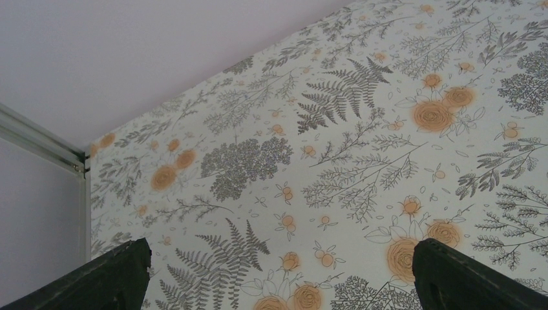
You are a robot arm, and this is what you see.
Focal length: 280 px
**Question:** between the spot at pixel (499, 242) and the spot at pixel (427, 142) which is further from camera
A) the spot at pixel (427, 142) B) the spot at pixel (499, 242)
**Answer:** A

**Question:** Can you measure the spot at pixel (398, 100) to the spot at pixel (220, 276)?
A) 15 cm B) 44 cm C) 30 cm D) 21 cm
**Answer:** C

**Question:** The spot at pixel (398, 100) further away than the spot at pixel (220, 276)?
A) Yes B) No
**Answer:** A

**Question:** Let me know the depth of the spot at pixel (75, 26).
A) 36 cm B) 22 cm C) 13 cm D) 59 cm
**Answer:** A

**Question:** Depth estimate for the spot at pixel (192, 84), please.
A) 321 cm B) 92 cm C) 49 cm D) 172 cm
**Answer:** C

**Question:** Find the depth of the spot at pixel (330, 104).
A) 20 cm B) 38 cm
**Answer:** B

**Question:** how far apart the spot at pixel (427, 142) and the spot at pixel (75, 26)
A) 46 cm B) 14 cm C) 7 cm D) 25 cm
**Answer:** A

